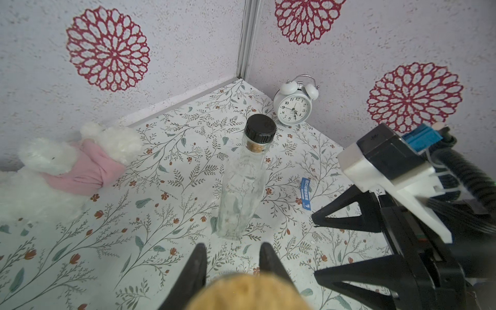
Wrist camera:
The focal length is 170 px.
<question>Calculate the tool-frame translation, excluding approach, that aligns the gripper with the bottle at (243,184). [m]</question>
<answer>right 0.009 meters, then down 0.038 meters</answer>
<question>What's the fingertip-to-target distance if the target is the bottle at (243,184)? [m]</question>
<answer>0.115 meters</answer>
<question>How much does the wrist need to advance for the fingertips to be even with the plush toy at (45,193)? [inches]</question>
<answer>6.0 inches</answer>
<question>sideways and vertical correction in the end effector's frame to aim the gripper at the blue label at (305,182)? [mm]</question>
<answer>right 176 millimeters, then down 173 millimeters</answer>
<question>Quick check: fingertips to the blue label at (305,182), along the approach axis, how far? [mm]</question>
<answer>297 millimeters</answer>
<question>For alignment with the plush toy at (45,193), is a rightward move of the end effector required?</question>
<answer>no</answer>
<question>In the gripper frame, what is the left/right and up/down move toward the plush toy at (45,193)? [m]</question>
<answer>left 0.298 meters, then down 0.086 meters</answer>
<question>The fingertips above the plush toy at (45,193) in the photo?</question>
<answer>no</answer>
